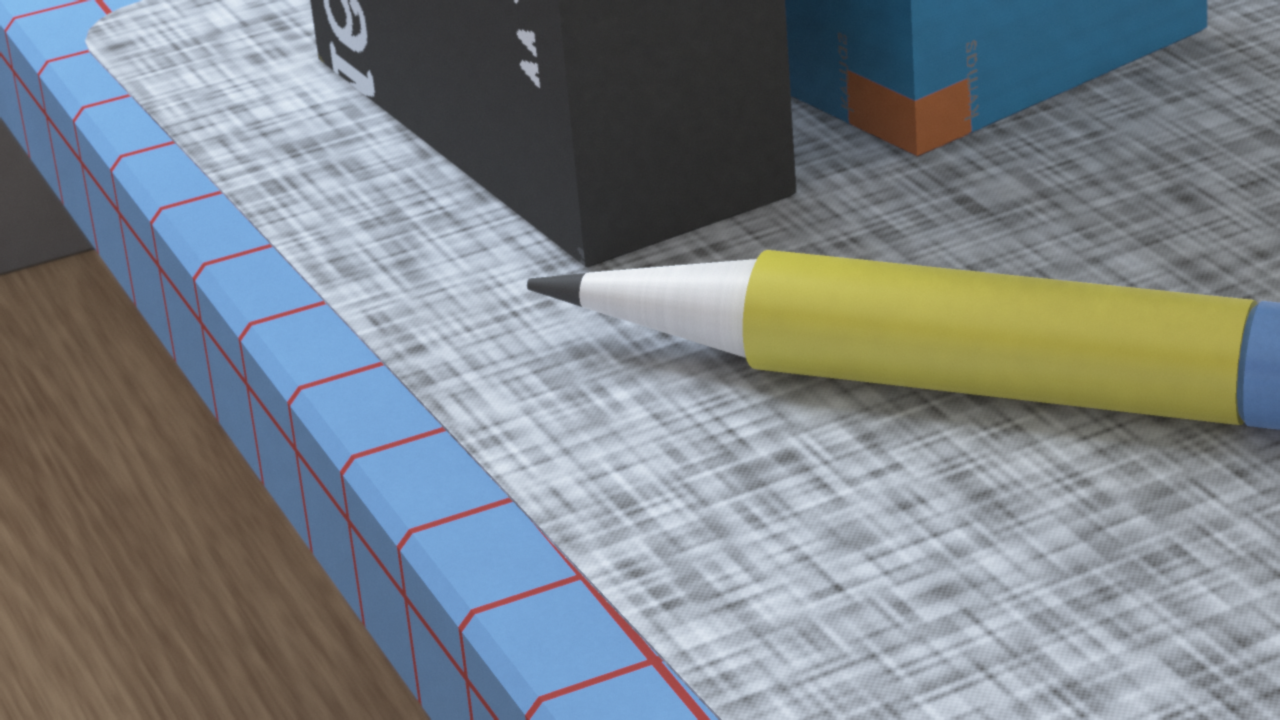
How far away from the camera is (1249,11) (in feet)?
1.804

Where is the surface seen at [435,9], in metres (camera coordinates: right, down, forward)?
(-0.032, -0.054, 0.509)

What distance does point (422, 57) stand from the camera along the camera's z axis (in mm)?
520

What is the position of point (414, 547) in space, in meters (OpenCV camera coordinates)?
(-0.030, 0.025, 0.432)

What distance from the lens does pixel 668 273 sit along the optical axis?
0.461m

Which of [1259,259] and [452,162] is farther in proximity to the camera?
[452,162]

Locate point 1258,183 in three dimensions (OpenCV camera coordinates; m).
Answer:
(0.093, -0.027, 0.498)

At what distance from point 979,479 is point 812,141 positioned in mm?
103

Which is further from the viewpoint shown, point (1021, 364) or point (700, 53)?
point (700, 53)

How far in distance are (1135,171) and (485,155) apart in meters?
0.100

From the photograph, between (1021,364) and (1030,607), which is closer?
(1030,607)

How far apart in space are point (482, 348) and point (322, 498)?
3.2 cm

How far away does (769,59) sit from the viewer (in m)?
0.492

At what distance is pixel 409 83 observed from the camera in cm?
52.8

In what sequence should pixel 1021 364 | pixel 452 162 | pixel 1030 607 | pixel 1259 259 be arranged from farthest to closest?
pixel 452 162, pixel 1259 259, pixel 1021 364, pixel 1030 607

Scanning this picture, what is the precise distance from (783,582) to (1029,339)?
51 mm

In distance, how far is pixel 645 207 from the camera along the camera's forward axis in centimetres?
49.1

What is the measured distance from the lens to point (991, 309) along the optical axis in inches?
17.37

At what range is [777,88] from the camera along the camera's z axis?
495 millimetres

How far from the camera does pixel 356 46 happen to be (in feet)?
1.782

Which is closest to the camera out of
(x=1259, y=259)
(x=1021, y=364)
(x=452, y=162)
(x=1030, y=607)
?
(x=1030, y=607)

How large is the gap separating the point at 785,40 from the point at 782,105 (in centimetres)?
1.0

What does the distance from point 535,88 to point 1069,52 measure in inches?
3.68
